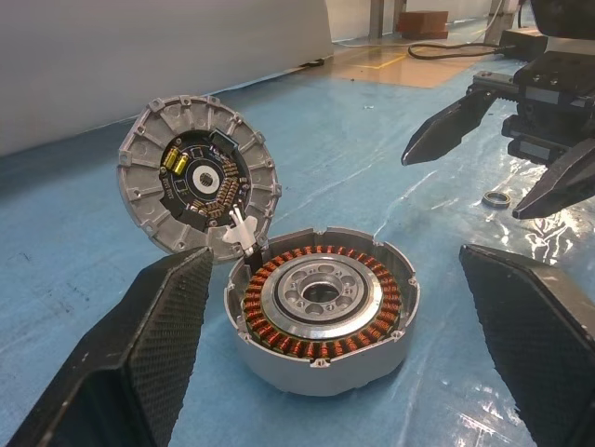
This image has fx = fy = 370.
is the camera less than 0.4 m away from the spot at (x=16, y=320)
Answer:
yes
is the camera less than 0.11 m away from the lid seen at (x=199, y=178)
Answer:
no
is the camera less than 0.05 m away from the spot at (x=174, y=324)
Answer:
no
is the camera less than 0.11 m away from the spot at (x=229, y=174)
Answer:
no
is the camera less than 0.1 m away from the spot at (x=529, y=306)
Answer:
yes
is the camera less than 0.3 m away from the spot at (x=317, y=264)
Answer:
yes
